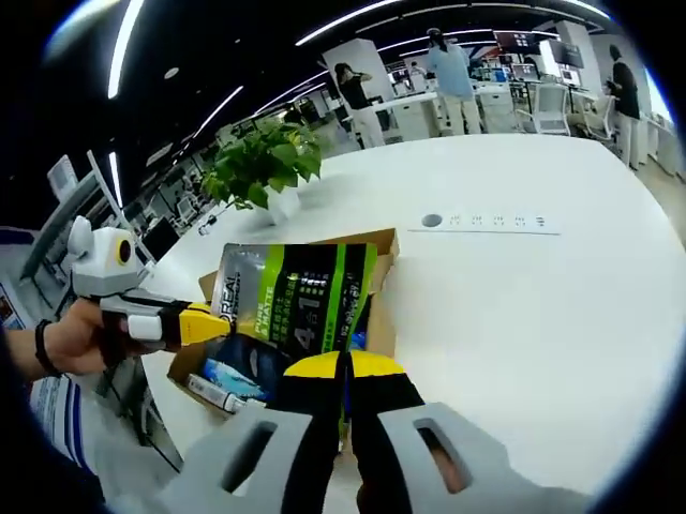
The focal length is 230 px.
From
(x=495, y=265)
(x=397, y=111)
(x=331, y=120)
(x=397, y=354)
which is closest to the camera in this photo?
(x=397, y=354)

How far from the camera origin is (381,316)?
20.8 centimetres

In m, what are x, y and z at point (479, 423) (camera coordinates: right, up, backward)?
(0.131, -0.165, -0.140)

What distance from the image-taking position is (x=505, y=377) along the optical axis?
0.162 meters

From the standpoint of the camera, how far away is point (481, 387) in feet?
0.552

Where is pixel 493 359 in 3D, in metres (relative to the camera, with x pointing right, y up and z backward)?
(0.161, -0.114, -0.184)

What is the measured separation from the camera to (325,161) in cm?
106.3

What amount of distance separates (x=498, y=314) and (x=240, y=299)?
27.8 centimetres

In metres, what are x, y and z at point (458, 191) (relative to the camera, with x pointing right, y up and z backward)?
(0.250, 0.136, -0.437)

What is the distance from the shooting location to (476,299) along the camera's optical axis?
24.8 cm

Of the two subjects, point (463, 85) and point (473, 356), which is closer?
point (473, 356)

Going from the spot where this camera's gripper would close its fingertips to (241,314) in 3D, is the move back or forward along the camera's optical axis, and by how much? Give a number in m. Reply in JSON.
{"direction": "forward", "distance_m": 0.039}

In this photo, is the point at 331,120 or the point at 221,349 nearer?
the point at 221,349

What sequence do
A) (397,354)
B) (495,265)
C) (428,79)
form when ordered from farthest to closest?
(428,79) > (495,265) > (397,354)

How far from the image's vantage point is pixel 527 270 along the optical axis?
0.235 m

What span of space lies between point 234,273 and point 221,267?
0.021 meters

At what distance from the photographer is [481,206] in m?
0.370

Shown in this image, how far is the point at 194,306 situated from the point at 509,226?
0.450m

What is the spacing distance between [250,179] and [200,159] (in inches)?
239.19

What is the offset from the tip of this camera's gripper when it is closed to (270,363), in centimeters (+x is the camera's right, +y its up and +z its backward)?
(-6.5, -2.6, -1.8)

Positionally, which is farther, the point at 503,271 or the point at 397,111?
the point at 397,111

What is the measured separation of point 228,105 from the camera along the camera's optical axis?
14.606ft

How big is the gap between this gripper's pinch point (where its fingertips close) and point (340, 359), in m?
0.030

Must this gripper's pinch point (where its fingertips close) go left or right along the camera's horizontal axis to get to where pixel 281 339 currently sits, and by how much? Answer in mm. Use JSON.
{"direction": "left", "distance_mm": 55}

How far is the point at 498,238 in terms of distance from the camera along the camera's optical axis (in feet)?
0.980

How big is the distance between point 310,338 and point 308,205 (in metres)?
0.606

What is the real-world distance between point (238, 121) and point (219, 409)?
649.0cm
